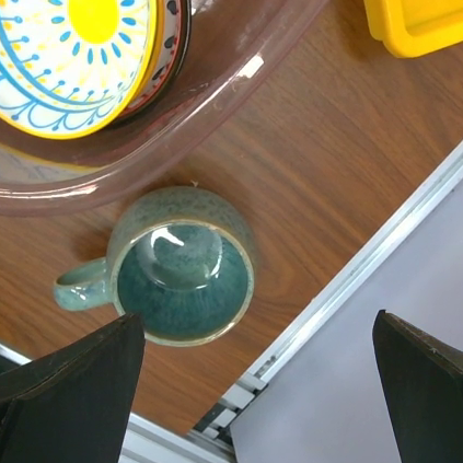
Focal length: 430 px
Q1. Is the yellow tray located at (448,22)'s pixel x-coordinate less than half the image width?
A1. no

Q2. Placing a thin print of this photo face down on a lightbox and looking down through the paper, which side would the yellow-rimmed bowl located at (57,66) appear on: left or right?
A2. right

